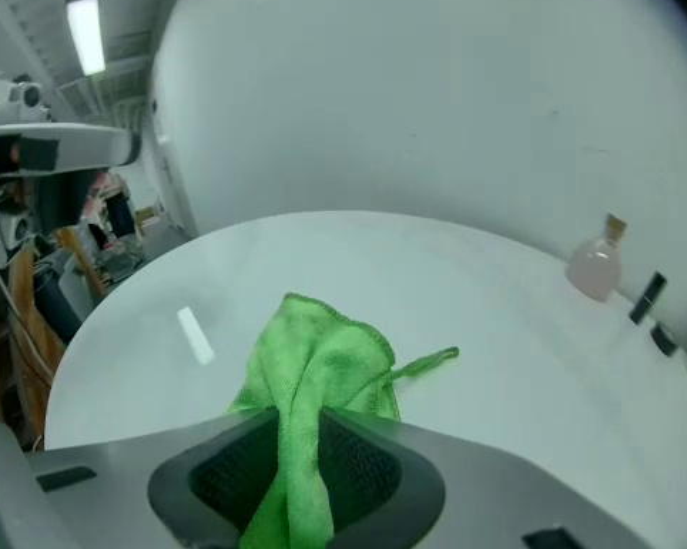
1. Point to the cloth.
<325, 360>
2. Now determine: the spot at <479, 287> or the spot at <157, 265>, which is farther from the camera?
The spot at <157, 265>.
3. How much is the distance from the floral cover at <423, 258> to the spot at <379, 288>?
Not in frame.
4. Roughly how far is the spot at <502, 320> from the spot at <341, 368> in the actual scene?
6.3 inches.
